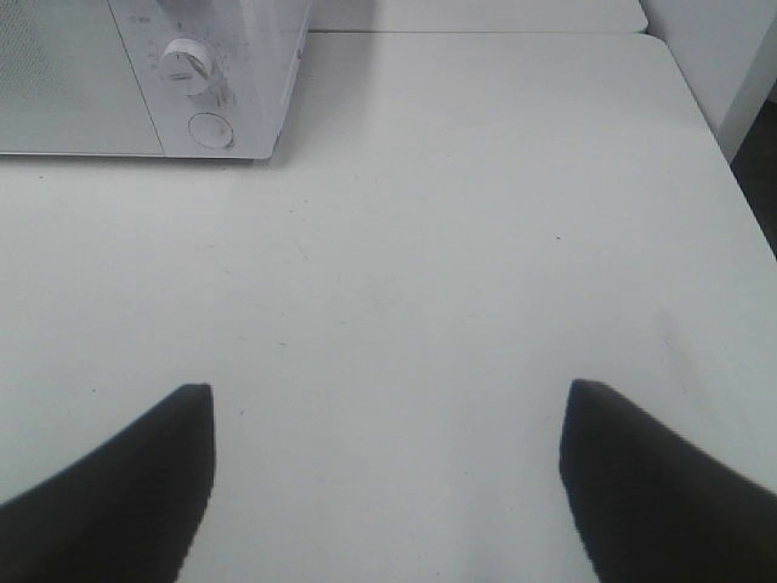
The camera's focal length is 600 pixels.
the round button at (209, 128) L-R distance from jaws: left: 0.14 m
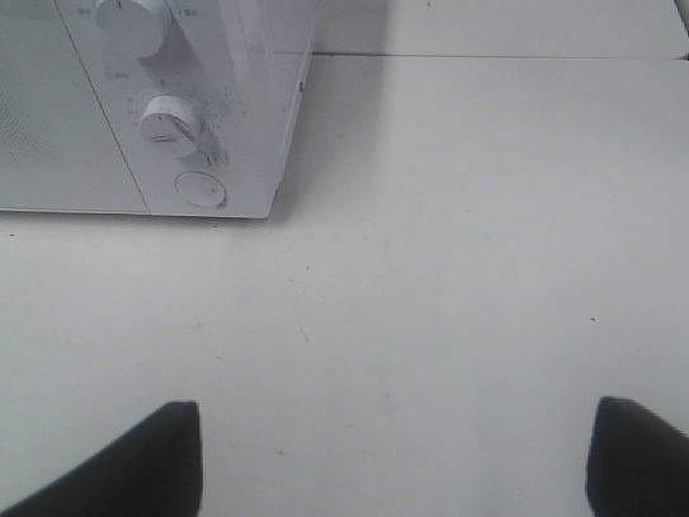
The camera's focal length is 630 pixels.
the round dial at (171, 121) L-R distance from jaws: left: 0.13 m
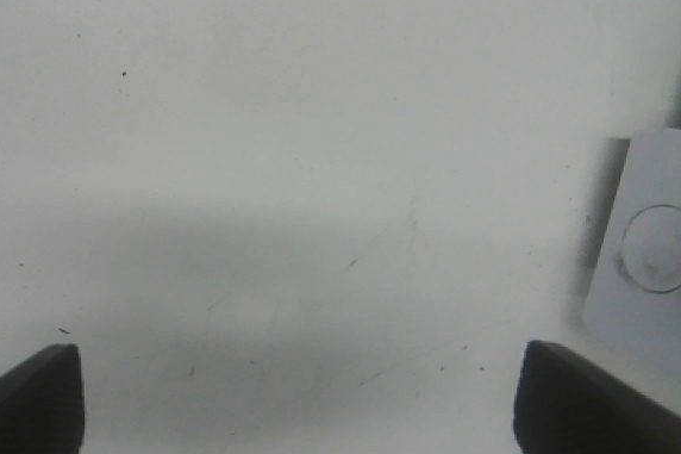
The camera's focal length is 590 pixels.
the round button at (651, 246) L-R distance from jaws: right: 0.15 m
